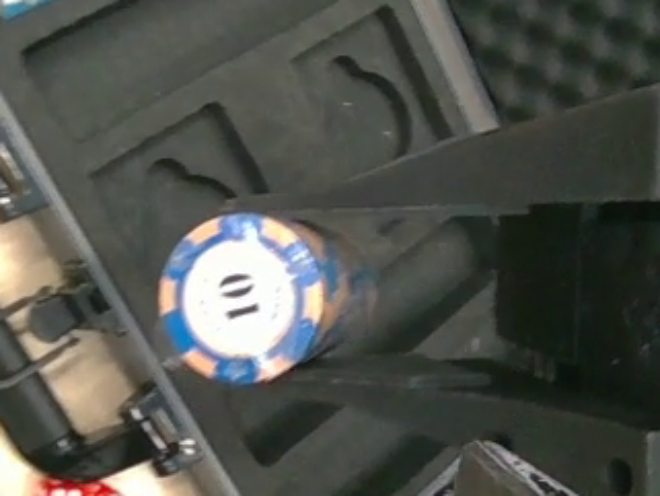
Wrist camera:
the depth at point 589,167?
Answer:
It's roughly 18.3 cm from the lens.
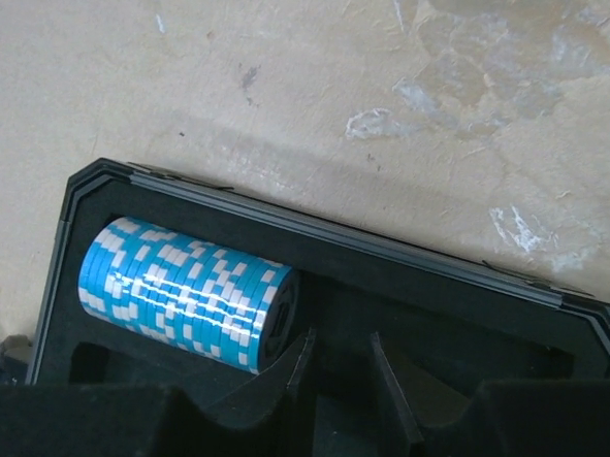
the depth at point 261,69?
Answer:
It's roughly 21.1 cm from the lens.
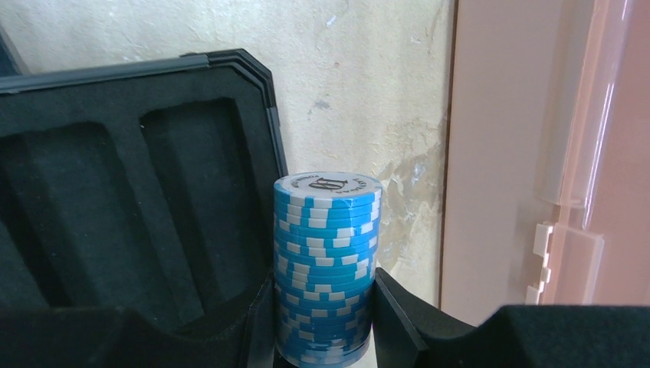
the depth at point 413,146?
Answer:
It's roughly 27.5 cm from the lens.
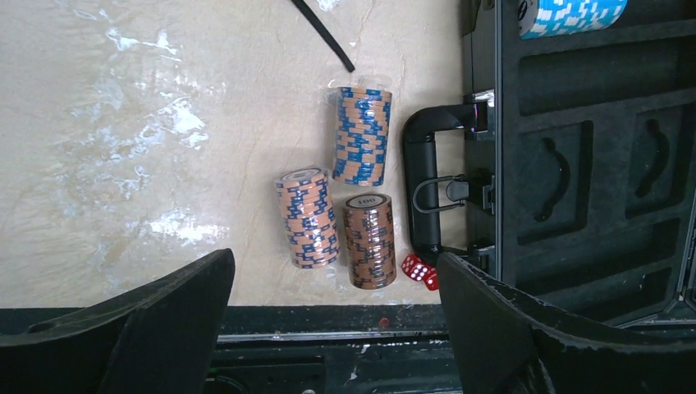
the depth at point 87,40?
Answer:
It's roughly 22.6 cm from the lens.
